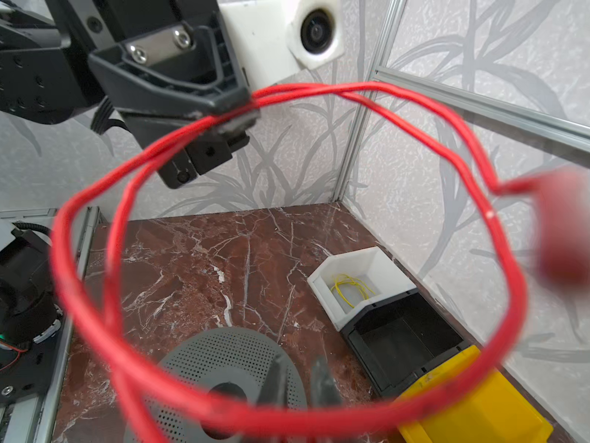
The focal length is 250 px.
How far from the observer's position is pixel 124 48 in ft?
0.36

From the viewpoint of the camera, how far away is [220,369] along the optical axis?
32.3cm

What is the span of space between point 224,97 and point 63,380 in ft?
1.51

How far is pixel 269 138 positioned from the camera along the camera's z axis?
2.372ft

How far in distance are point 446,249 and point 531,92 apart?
0.33 metres

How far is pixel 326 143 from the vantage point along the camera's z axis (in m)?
0.81

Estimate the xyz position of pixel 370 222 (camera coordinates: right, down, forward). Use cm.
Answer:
(25.3, 0.3, 82.9)

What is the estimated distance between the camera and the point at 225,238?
62.3cm

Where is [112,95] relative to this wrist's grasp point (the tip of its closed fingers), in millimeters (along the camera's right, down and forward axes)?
(-82, -104, 19)

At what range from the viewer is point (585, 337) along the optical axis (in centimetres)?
41.8

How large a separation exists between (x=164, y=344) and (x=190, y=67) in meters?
0.41

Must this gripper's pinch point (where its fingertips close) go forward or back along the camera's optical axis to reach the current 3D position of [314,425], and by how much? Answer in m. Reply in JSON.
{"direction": "back", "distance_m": 0.053}

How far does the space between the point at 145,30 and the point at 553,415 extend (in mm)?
762

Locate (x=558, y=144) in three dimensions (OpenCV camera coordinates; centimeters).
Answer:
(45.1, -12.4, 42.6)

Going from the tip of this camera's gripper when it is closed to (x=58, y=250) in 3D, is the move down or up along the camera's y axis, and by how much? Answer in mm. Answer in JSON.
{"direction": "up", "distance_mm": 44}

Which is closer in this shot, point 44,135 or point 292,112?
point 44,135

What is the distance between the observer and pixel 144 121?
4.44 inches

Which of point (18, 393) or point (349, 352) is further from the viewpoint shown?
point (349, 352)

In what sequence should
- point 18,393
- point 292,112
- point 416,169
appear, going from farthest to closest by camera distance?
point 292,112, point 416,169, point 18,393

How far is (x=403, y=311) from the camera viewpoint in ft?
1.68

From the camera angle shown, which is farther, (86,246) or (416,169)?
(416,169)

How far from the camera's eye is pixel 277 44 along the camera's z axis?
0.510ft

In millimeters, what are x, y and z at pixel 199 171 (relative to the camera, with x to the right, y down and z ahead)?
(-64, -31, 168)

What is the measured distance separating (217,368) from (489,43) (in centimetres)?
73.1

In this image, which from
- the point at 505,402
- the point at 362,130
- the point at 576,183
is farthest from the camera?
the point at 362,130

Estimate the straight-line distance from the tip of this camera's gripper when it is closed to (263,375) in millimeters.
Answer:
274

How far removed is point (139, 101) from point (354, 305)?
1.688 ft
